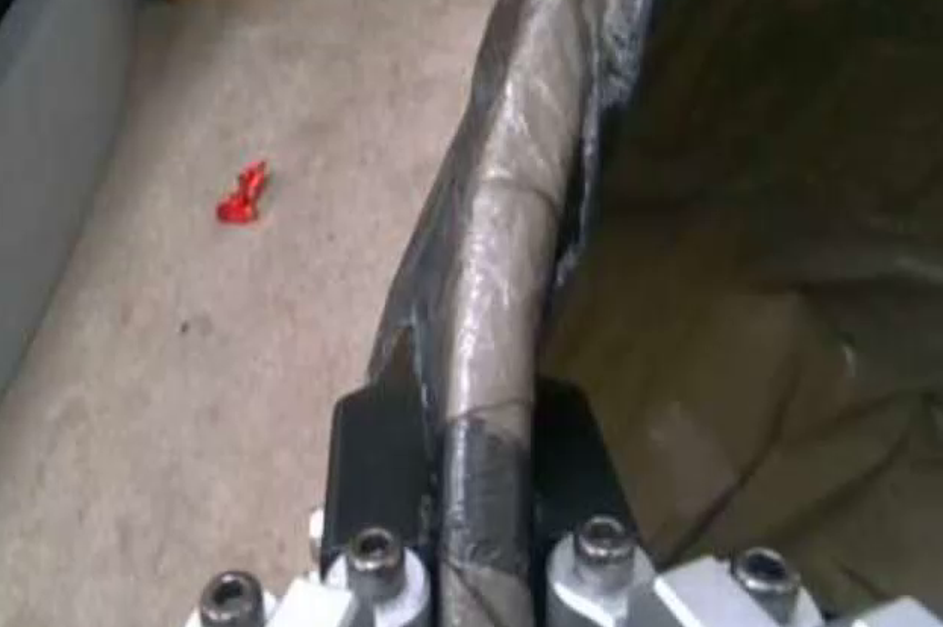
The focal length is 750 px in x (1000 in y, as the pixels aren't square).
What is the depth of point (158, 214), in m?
0.84
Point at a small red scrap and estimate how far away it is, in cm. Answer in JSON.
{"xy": [241, 206], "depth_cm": 82.5}
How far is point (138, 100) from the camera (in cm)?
97.1
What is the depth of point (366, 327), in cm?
70.6
